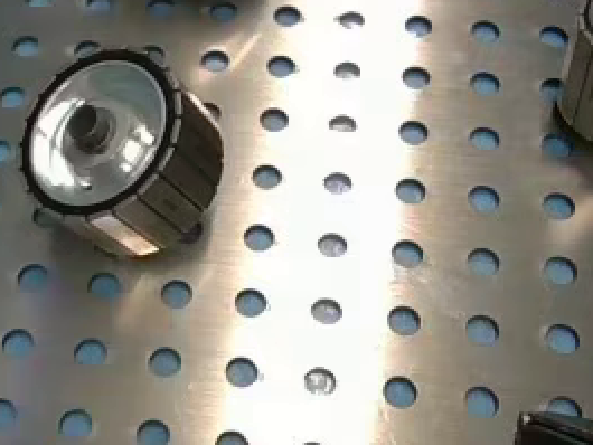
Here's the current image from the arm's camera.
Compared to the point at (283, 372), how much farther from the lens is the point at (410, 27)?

5.4 cm

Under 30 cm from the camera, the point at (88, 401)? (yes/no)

Yes

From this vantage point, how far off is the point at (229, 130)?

22.1 cm

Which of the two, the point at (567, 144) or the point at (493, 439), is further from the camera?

The point at (567, 144)

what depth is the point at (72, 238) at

20.3 cm

